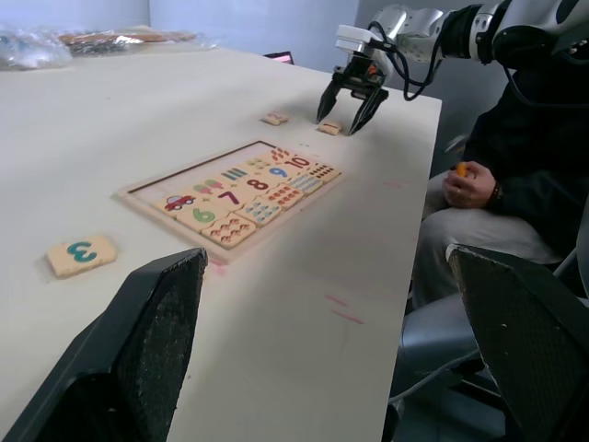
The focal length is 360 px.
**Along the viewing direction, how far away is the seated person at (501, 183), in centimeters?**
Approximately 82.8 cm

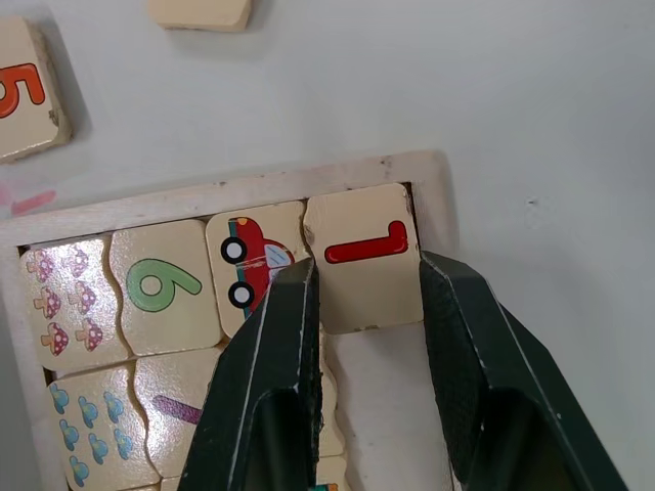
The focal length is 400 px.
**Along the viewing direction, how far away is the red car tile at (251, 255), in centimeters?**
Approximately 10.5 cm

